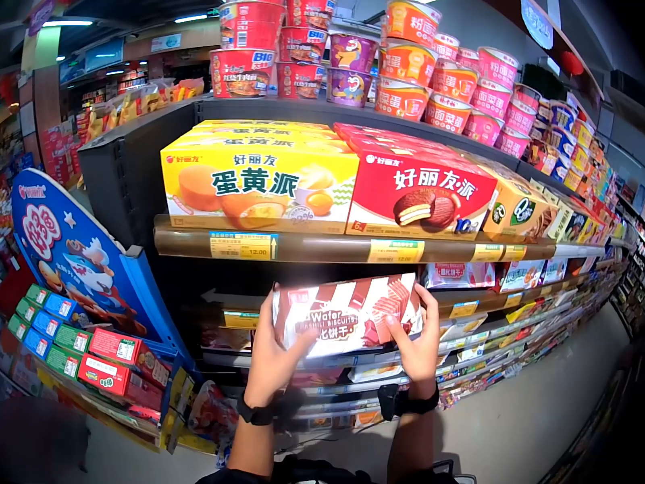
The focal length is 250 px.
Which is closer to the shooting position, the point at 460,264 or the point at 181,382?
the point at 181,382

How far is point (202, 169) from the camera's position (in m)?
0.247

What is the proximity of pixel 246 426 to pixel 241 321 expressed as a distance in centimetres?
19.0

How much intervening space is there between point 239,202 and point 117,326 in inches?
13.30

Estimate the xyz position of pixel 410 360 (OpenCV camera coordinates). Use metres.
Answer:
(0.134, 0.176, 0.324)

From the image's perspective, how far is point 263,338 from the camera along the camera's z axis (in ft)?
1.028

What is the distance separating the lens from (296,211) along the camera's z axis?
0.973 feet

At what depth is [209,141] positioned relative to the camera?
0.251 m

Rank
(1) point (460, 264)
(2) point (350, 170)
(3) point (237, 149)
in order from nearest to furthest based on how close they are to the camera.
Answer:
(3) point (237, 149) < (2) point (350, 170) < (1) point (460, 264)

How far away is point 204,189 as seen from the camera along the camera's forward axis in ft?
0.856

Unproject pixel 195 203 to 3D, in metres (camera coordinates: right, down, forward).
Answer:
(-0.153, -0.047, 0.270)

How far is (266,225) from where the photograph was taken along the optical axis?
0.991 feet

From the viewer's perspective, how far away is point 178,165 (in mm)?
237

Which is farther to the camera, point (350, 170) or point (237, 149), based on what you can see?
point (350, 170)

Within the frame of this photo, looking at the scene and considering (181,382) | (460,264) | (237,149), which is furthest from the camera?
(460,264)

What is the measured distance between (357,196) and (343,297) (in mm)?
150

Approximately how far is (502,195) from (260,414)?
0.521 meters

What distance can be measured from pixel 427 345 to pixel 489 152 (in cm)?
61.0

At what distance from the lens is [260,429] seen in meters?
0.276

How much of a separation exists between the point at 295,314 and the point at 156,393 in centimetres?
26.5

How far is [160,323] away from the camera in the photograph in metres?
0.306

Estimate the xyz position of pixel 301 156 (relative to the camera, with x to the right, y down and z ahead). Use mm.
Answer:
(-22, -92, 256)
